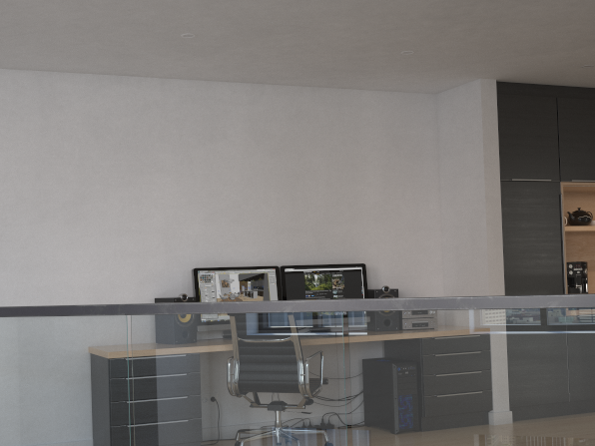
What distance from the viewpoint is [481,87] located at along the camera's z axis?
7.06 meters

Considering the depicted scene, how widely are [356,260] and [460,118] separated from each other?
4.70 ft

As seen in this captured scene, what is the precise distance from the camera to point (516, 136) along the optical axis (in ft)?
23.5

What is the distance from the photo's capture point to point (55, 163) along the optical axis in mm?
6161

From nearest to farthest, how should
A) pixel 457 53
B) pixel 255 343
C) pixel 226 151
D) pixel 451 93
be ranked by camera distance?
pixel 255 343, pixel 457 53, pixel 226 151, pixel 451 93

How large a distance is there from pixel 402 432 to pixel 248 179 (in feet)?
11.7

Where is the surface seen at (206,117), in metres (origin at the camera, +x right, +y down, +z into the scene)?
(-0.69, -0.80, 6.68)

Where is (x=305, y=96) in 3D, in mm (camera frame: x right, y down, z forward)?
(64, -1001, 7058)

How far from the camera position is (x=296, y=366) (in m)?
3.67

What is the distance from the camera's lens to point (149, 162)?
6.46 m

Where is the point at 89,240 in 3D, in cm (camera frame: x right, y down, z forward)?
(-148, 13, 623)

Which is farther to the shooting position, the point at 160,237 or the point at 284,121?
the point at 284,121

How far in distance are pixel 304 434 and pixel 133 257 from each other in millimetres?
3040

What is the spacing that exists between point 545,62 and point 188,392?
13.4 ft

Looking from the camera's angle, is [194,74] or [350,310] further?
[194,74]

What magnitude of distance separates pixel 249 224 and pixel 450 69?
1899 mm

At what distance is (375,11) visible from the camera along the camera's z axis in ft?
16.9

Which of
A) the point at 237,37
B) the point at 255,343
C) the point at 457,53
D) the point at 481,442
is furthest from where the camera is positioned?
the point at 457,53

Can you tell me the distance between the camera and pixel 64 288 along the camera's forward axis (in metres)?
6.13

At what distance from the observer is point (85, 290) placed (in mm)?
6189

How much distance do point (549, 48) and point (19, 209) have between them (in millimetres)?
3801

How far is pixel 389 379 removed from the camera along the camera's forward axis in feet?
11.6
